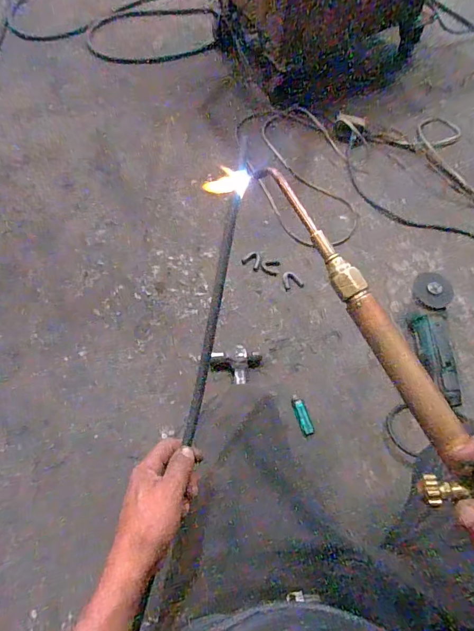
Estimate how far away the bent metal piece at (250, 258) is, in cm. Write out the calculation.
Endpoints: (241, 258), (259, 268)
Physical span ≈ 5.1 cm
Apparent span = √((259 − 241)² + (268 − 258)²) = 21 px
Focal length ≈ 390 px
Depth = focal length × physical span / apparent span = 390 × 5.1 / 21 = 94.7 cm
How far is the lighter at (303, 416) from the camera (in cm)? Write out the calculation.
Endpoints: (294, 396), (310, 436)
Physical span ≈ 9.0 cm
Apparent span = √((310 − 294)² + (436 − 396)²) = 43 px
Depth = focal length × physical span / apparent span = 390 × 9.0 / 43 = 81.6 cm
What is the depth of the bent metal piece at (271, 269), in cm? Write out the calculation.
Endpoints: (261, 265), (279, 265)
Physical span ≈ 4.5 cm
Apparent span = 279 − 261 = 18 px
Depth = focal length × physical span / apparent span = 390 × 4.5 / 18 = 97.5 cm
